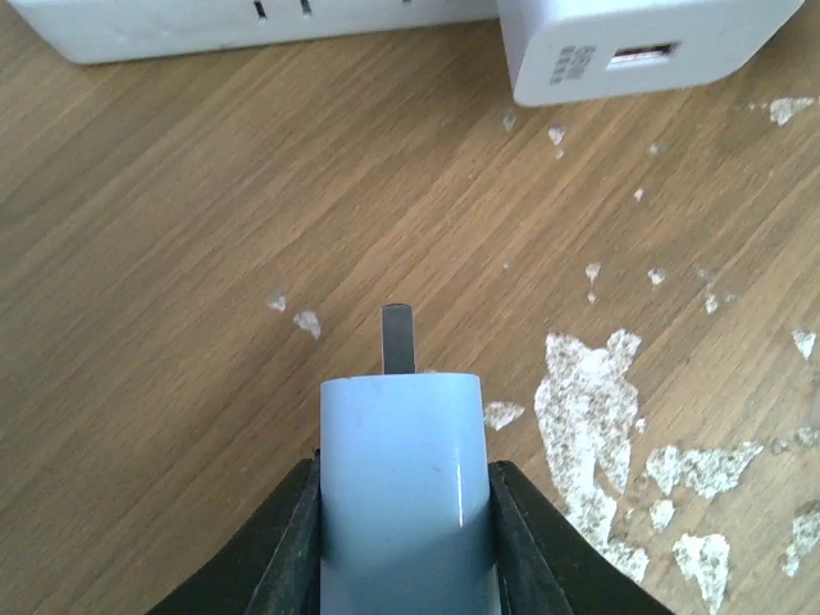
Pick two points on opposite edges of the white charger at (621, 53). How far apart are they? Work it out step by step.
Actual size: about 5.2 cm
Edge pixels: (506, 53), (754, 53)
Size in pixels = 754 - 506 = 248 px
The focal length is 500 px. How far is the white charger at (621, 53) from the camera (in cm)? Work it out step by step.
Depth = focal length * actual size / size in pixels = 500 * 5.2 / 248 = 10.5 cm
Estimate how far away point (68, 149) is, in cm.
15.3
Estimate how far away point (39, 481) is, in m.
0.13
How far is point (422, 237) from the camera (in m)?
0.14
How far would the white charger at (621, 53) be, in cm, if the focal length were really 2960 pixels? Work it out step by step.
Depth = focal length * actual size / size in pixels = 2960 * 5.2 / 248 = 62.1 cm
